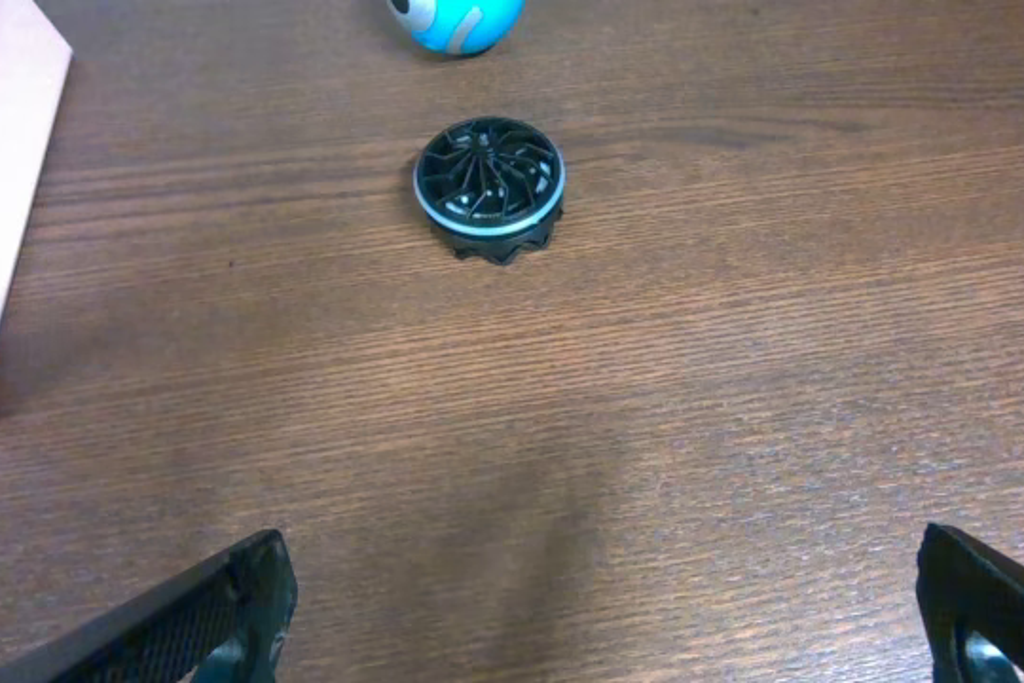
- For my lab report, what is the width of the black round disc? Measure in inches. Leave out the unit.
= 2.1
- Compute the depth of the black round disc in camera coordinates. Measure in inches. Leave out the unit.
= 8.2
